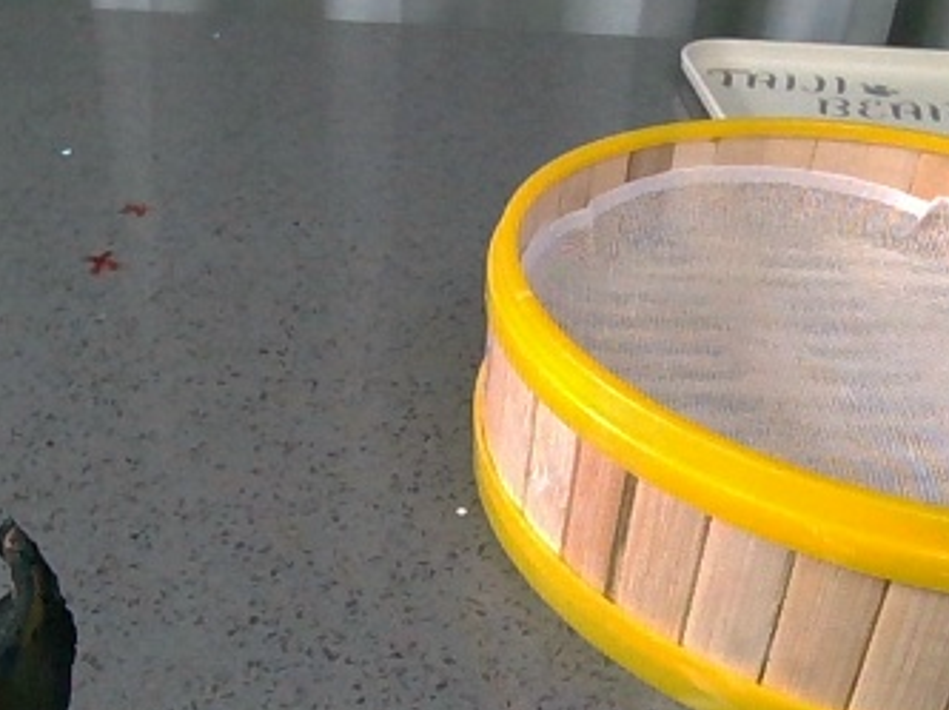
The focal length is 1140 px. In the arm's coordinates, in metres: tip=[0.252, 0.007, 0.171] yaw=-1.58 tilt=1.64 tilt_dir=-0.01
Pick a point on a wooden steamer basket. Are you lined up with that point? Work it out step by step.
Wooden steamer basket: pixel (825, 614)
Spot straight below the gripper: below the image
Offset right in the image ≈ 0.069 m
Offset up in the image ≈ 0.095 m
Image right, in the arm's axes = (cos(yaw), sin(yaw)) = (cos(-1.58), sin(-1.58)) = (-0.009, -1.000)
Image up, in the arm's axes = (-sin(yaw), cos(yaw)) = (1.000, -0.009)
Move = offset right · image right + offset up · image up = 0.069 · (-0.009, -1.000) + 0.095 · (1.000, -0.009) = (0.094, -0.070) m
Goal = tip + move = (0.252, 0.007) + (0.094, -0.070) = (0.346, -0.063) m
Length of the move = √(0.094² + (-0.070)²) = 0.117 m
Lined up (within 0.02 m)? 0.117 ≥ 0.02, so no
